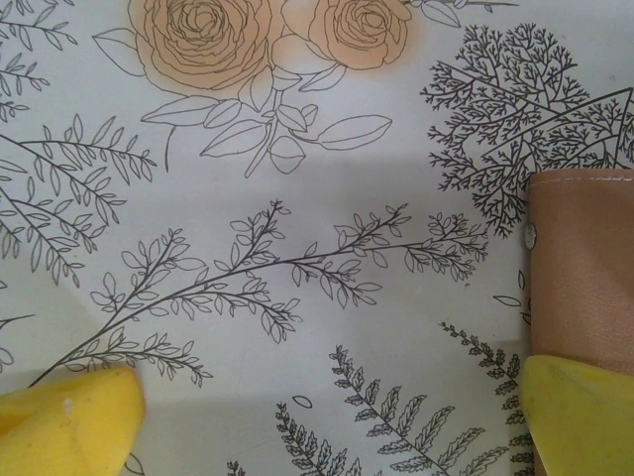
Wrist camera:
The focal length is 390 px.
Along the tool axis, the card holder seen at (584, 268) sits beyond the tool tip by 0.010 m.
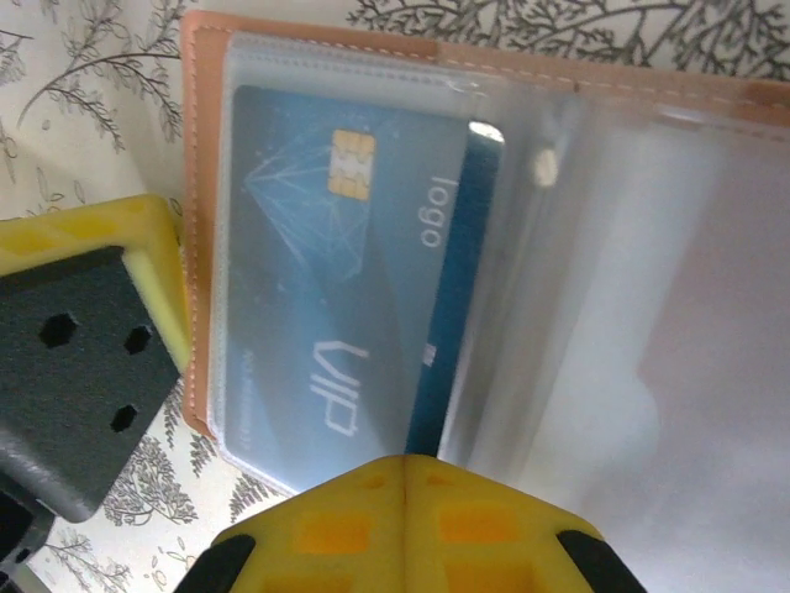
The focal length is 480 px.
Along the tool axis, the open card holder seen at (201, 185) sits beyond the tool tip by 0.046 m.
